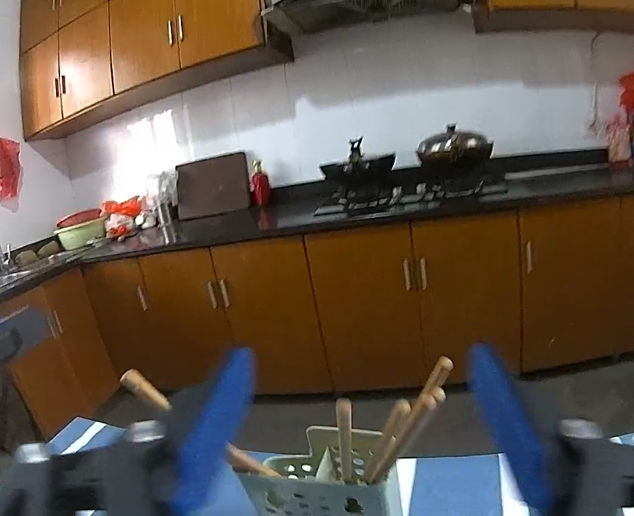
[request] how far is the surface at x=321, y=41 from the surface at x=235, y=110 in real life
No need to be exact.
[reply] 55 centimeters
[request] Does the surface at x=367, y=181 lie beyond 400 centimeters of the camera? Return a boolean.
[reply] false
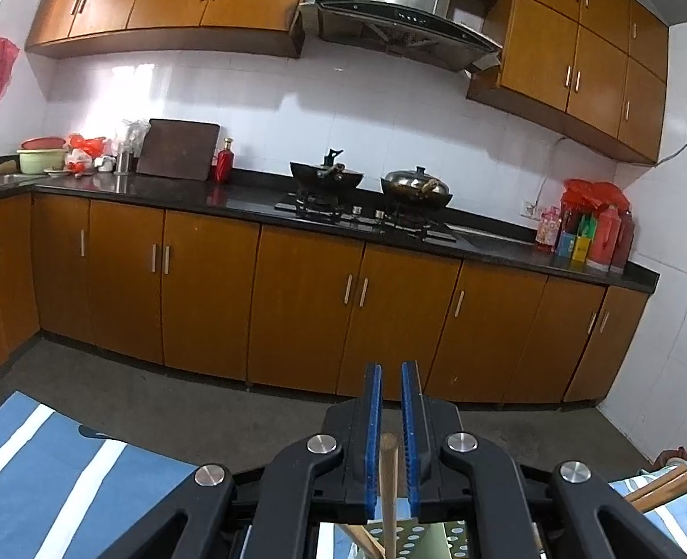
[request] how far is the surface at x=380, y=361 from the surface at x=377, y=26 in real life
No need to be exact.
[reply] 141 centimeters
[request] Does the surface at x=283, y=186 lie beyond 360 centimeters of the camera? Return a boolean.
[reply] false
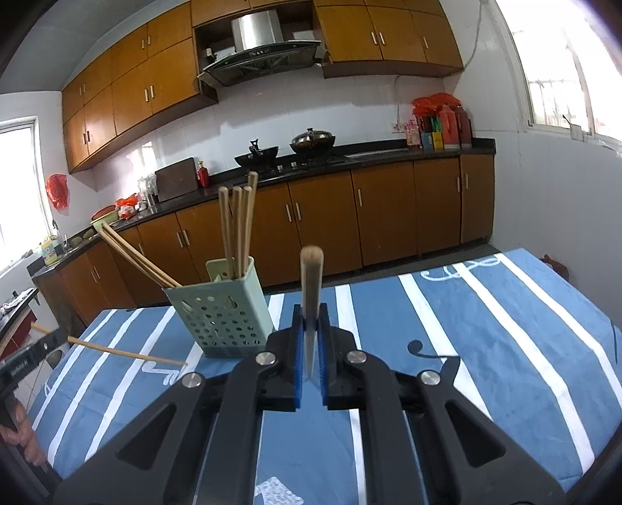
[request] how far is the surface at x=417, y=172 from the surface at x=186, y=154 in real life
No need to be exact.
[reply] 181 centimeters
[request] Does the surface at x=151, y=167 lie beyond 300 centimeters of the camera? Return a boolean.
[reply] false
